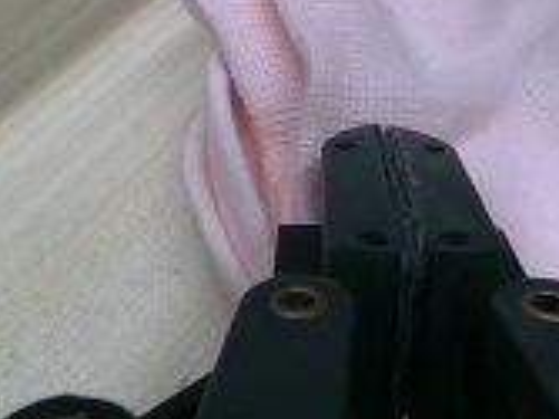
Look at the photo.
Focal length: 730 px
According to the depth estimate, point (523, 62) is 111 mm from the camera.
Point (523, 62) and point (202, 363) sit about 69 mm from each other.
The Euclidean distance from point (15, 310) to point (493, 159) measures 78 mm.
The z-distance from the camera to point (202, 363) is 115 mm.
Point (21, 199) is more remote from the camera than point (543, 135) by 25 mm.
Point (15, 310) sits 119 mm from the camera.
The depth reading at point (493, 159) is 102 mm.
